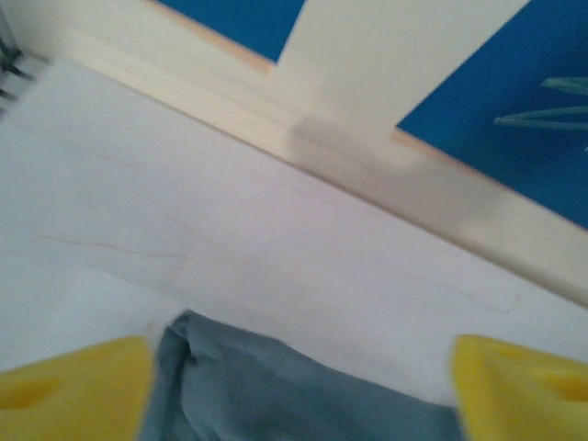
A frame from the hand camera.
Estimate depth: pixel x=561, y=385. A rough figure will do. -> Around 7 cm.
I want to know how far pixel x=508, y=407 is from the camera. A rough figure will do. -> Around 7 cm.
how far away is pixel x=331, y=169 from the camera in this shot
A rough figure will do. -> Around 43 cm.
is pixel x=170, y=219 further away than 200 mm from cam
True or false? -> True.
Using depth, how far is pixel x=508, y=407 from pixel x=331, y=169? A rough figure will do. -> Around 37 cm.
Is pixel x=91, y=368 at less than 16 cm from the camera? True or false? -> True.
